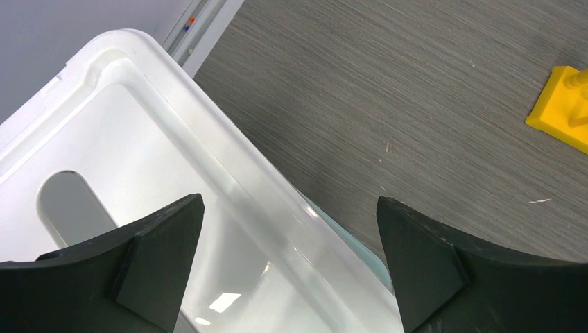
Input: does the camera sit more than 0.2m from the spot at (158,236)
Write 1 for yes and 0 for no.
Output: 0
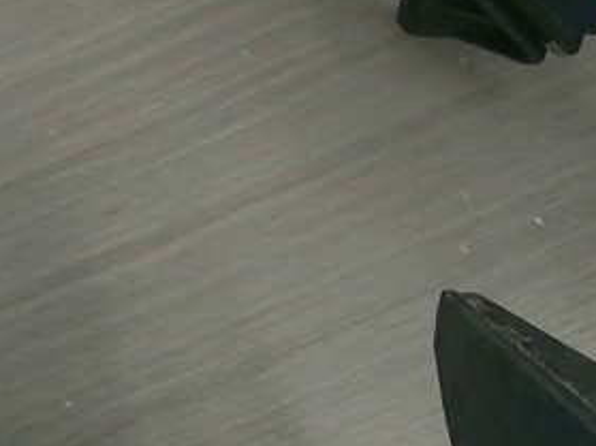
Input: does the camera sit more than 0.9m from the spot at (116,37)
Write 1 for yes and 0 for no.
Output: 0
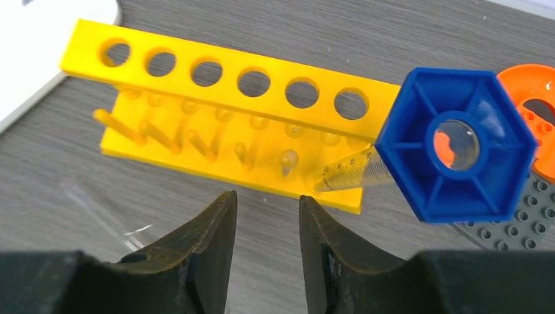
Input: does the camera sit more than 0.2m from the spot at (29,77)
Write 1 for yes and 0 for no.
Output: 1
